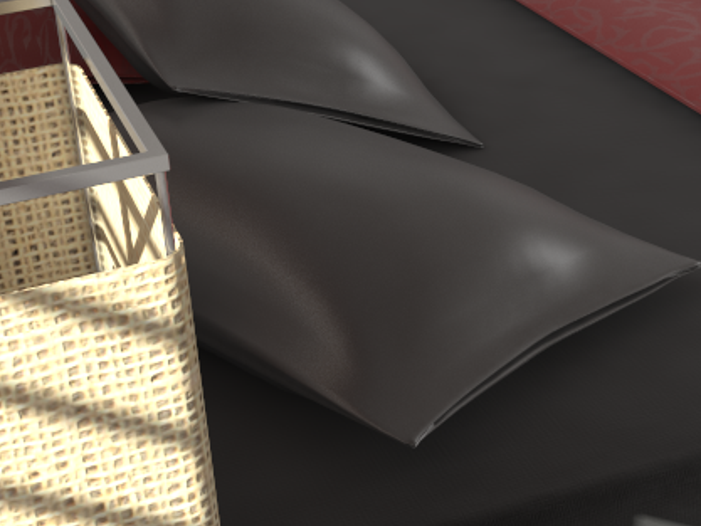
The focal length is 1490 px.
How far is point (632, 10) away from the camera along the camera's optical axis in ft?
6.75

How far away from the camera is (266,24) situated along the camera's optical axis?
1.68 m

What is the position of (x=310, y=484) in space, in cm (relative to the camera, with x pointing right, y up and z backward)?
(-3, -18, -122)

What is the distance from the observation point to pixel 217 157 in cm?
143

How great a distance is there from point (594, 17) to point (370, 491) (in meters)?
1.05

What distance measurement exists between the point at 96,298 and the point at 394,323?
0.84 metres

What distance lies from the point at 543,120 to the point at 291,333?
0.69 meters

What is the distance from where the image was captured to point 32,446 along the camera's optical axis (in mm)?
423

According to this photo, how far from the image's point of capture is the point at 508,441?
125 centimetres

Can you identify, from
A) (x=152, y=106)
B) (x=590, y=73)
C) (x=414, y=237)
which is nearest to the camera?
(x=414, y=237)

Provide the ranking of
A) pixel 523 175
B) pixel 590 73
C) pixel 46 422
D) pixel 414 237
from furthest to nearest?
1. pixel 590 73
2. pixel 523 175
3. pixel 414 237
4. pixel 46 422

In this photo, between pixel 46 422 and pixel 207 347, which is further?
pixel 207 347

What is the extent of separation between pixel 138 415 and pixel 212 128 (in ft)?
3.57

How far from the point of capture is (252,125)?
152cm

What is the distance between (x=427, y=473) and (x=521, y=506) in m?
0.08

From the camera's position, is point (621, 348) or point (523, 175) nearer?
point (621, 348)

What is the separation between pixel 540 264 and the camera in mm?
1339

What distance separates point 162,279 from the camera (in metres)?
0.41

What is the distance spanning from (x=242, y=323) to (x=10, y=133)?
0.73 m

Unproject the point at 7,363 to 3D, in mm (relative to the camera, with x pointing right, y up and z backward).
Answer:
(-94, -27, -408)

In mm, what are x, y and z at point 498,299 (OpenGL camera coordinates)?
(127, -31, -1294)

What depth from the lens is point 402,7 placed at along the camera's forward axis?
2.28m

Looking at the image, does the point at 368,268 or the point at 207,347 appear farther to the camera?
the point at 207,347
